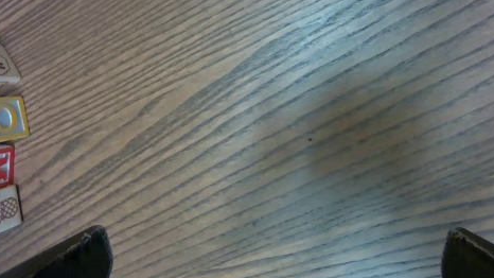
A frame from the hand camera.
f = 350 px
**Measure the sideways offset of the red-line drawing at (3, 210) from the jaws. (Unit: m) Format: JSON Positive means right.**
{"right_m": -0.197}

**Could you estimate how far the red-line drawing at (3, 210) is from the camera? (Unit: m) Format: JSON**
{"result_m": 0.247}

